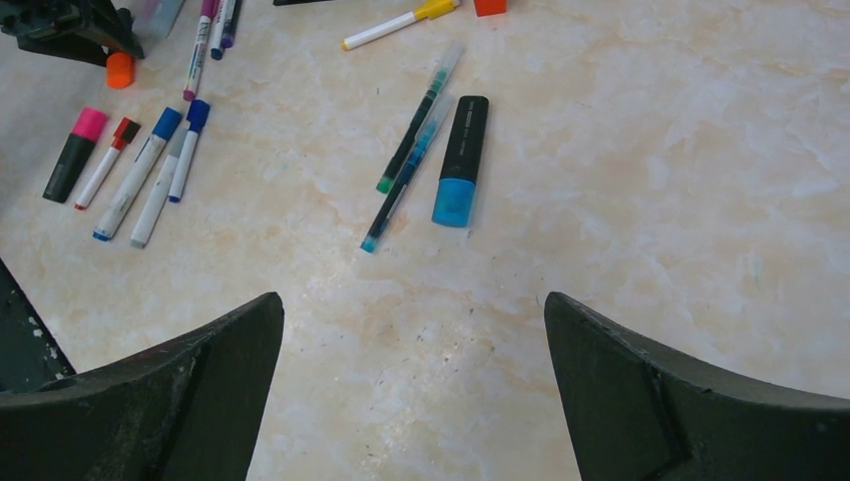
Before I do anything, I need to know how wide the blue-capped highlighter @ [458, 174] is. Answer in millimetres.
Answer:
25
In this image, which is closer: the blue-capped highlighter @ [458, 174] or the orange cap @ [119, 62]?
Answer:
blue-capped highlighter
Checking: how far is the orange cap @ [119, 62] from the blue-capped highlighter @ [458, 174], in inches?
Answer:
16.2
